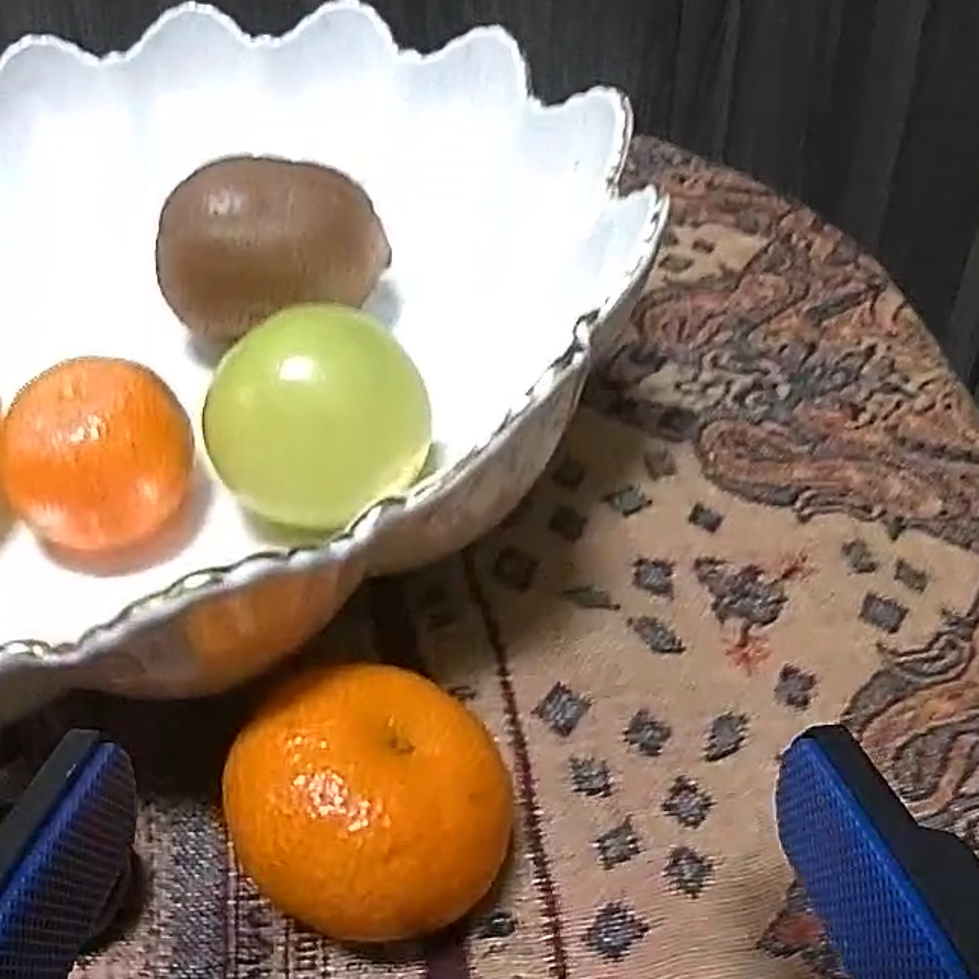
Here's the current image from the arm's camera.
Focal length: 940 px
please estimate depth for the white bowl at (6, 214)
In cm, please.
The white bowl at (6, 214) sits about 30.0 centimeters away.
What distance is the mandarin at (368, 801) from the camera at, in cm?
About 13.0 centimeters from the camera.
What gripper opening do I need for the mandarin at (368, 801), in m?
I'd put it at 0.045 meters.
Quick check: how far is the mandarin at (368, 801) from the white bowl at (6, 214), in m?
Estimated: 0.267 meters.
